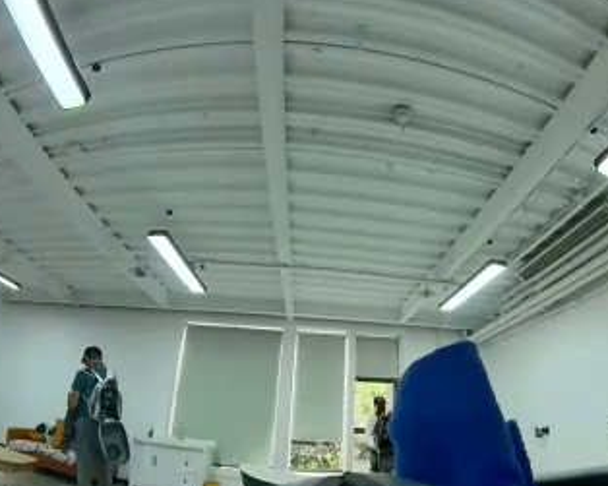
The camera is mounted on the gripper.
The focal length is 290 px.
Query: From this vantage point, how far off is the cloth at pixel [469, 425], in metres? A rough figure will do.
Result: ~0.09 metres
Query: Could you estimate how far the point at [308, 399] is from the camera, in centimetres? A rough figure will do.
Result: ~378 centimetres
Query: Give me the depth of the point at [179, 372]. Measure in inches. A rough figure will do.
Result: ~151 inches
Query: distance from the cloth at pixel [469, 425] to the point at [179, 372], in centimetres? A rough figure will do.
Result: ~455 centimetres
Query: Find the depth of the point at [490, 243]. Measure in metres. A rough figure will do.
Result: ~2.64 metres
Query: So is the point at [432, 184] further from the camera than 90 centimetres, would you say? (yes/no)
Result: yes
